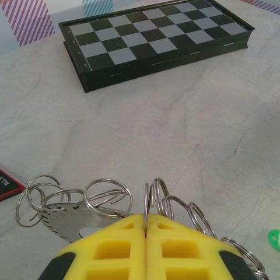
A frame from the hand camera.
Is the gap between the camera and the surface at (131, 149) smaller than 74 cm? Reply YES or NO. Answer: YES
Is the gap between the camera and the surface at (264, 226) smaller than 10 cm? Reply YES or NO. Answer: NO
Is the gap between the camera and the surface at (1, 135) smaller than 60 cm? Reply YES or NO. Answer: YES
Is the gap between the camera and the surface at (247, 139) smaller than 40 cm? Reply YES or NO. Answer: YES
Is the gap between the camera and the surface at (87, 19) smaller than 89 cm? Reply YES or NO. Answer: YES
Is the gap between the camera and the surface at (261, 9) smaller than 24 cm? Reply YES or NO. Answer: NO
